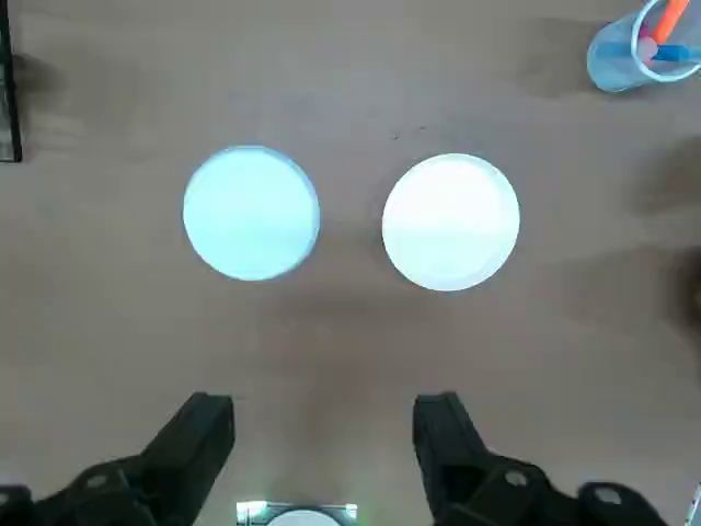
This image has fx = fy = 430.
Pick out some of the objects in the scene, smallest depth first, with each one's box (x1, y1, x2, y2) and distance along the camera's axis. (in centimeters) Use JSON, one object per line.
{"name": "blue marker", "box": [597, 42, 701, 62], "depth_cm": 46.5}
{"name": "light blue plastic cup", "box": [587, 0, 701, 92], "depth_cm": 48.1}
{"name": "white round lid", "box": [183, 146, 320, 281], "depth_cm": 54.7}
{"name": "white round lid", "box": [382, 153, 520, 291], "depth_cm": 57.8}

